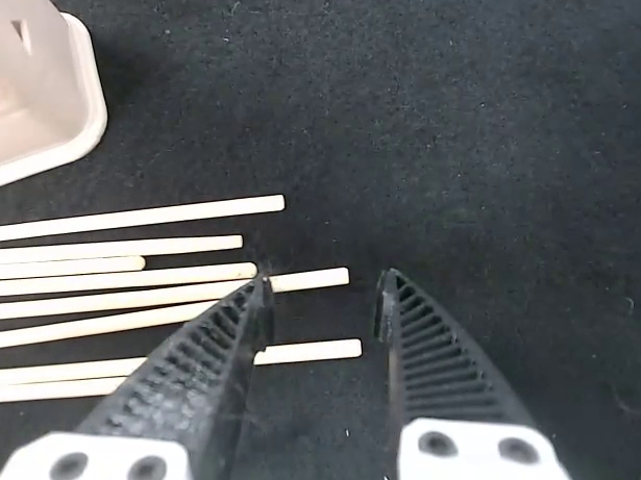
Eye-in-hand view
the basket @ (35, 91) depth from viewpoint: 6.3 inches
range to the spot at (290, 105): 7.2 inches
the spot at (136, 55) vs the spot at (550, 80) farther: the spot at (136, 55)
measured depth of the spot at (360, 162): 6.9 inches
